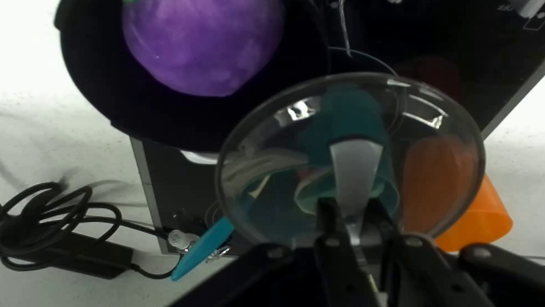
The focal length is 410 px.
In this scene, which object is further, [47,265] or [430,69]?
[47,265]

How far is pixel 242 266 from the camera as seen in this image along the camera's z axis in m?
0.112

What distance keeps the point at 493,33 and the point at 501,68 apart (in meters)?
0.034

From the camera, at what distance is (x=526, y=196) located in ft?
1.431

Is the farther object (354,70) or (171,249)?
(171,249)

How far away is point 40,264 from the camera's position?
0.411 m

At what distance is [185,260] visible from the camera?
25.5 cm

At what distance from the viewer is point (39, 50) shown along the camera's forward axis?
0.919 ft

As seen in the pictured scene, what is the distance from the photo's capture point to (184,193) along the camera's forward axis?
1.401 feet

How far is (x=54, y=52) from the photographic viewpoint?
281 millimetres

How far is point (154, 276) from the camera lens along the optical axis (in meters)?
0.550

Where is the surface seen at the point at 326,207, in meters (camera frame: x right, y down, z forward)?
(0.021, 0.021, 0.156)

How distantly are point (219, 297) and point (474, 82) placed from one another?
26.5 centimetres

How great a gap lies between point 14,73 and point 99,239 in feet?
0.844

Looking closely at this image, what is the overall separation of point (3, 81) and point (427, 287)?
0.325 meters

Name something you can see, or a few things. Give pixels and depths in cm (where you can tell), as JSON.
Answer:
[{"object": "lid", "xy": [270, 156]}, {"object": "orange cup", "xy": [476, 224], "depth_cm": 32.1}, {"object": "coiled black cable", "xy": [40, 222]}]

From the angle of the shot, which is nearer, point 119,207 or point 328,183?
point 328,183

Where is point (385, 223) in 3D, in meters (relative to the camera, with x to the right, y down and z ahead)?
(0.039, 0.025, 0.141)
